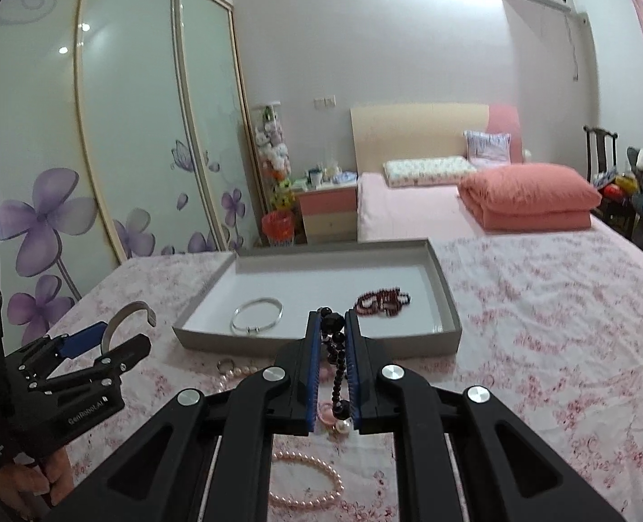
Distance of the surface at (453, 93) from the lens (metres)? approx. 1.81m
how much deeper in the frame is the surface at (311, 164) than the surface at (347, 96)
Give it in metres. approx. 0.32m
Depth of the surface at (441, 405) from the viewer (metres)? approx. 0.07m
